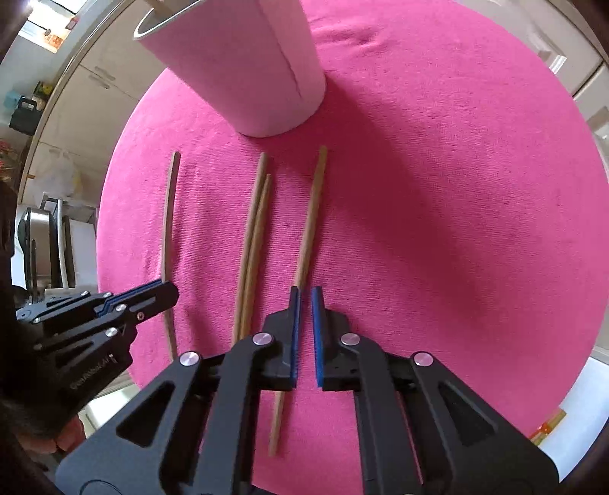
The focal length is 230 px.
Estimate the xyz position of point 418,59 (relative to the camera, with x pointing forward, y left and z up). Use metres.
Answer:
(0.124, -0.083, 0.132)

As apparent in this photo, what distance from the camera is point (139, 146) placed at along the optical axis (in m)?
0.188

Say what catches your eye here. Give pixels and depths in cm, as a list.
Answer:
- pink towel (438, 209): 11.6 cm

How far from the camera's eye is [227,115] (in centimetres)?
12.5

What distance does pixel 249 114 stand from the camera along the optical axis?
0.120 meters

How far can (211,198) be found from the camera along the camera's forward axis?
0.147 metres

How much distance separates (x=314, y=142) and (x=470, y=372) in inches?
6.91

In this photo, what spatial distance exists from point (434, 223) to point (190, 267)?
156 millimetres

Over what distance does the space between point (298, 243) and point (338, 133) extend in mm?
71

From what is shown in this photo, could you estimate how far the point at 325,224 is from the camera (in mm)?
127

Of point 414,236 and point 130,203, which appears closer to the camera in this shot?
point 414,236

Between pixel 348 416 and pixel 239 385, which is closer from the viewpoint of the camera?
pixel 239 385

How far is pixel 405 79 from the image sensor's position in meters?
0.126

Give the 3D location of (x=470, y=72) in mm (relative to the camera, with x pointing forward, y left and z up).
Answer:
(113, -126, 125)

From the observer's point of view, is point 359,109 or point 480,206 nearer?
point 480,206

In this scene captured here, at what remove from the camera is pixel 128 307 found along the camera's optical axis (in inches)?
4.23

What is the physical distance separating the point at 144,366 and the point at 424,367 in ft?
0.776

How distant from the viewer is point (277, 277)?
131 millimetres
